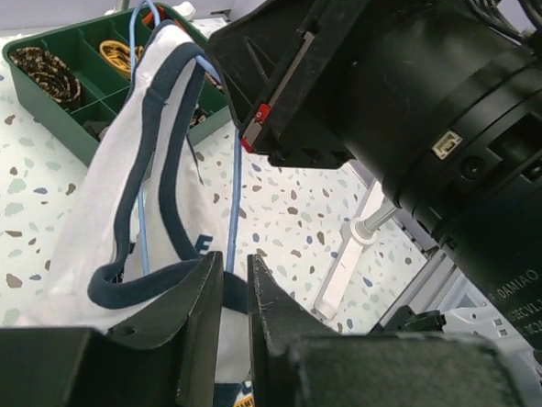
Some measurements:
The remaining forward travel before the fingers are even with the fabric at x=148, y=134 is 10 cm.
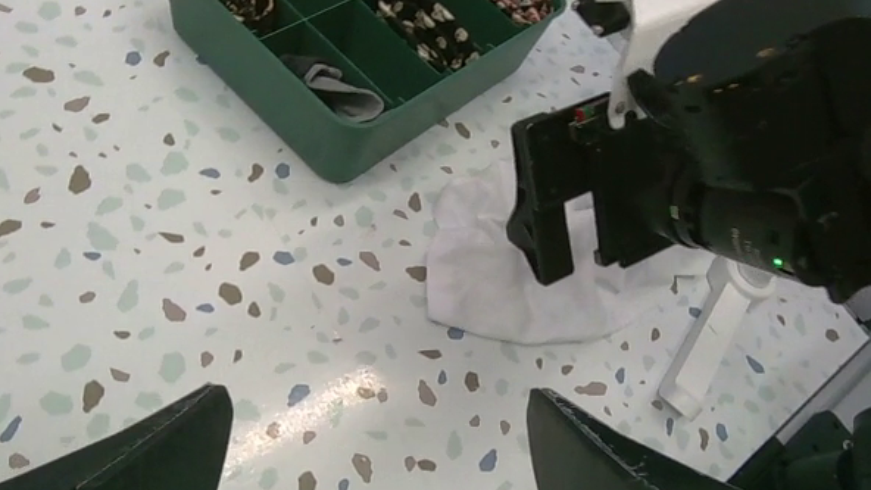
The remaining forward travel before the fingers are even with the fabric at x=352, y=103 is 34 cm.
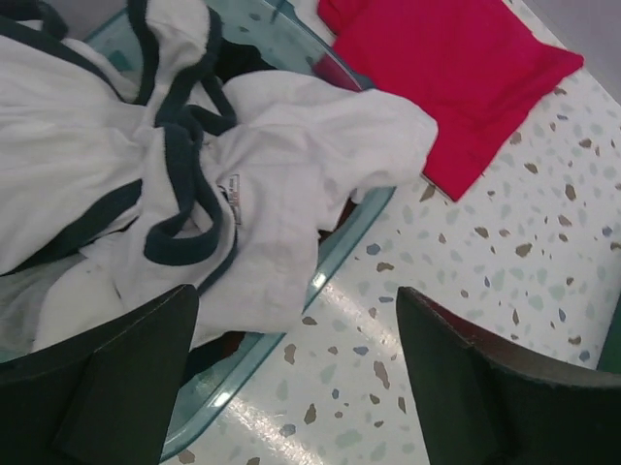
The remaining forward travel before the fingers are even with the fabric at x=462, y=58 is 35 cm.
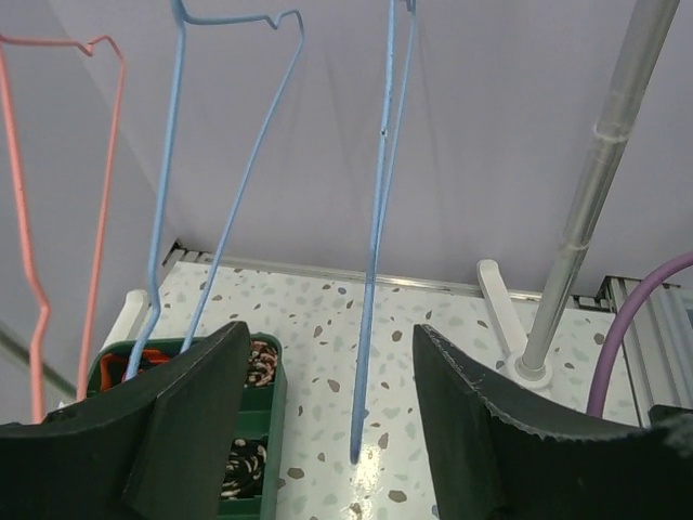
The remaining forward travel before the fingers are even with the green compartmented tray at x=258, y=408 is 14 cm.
